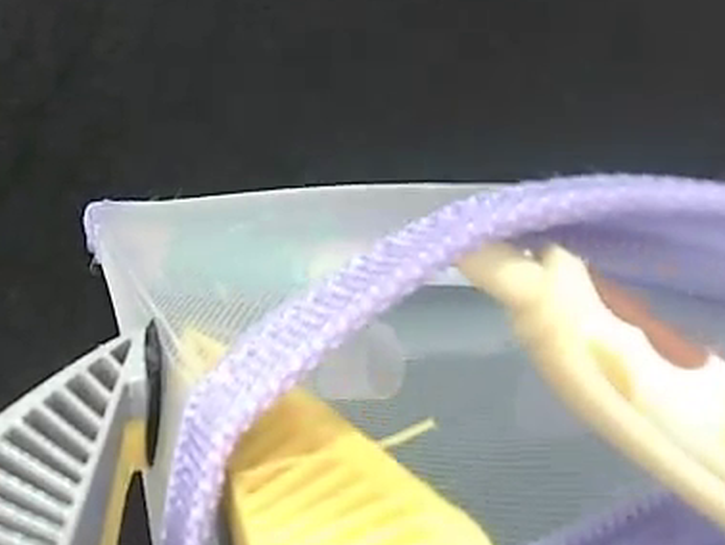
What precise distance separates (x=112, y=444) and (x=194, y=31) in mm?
233

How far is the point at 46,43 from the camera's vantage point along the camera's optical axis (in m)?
0.292

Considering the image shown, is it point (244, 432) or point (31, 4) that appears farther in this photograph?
point (31, 4)

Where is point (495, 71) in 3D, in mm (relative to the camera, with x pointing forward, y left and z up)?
(354, -53, 80)

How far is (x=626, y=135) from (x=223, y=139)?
0.168 metres

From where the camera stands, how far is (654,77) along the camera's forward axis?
380 millimetres

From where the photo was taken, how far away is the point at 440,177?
1.103 ft

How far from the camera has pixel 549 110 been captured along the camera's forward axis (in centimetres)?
35.9

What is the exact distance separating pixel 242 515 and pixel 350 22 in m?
0.270

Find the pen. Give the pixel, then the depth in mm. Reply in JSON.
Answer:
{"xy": [656, 400], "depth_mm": 104}

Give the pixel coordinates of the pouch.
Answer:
(467, 334)

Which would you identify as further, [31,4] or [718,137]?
[718,137]

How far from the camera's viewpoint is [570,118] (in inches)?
14.26

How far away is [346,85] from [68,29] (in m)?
0.105

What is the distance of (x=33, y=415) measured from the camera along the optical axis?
10.7 centimetres

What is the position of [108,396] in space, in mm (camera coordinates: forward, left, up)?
(116, 34, -17)

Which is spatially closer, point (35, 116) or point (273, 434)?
point (273, 434)

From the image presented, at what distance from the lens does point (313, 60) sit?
12.89 inches

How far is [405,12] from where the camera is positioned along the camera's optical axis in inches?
13.58
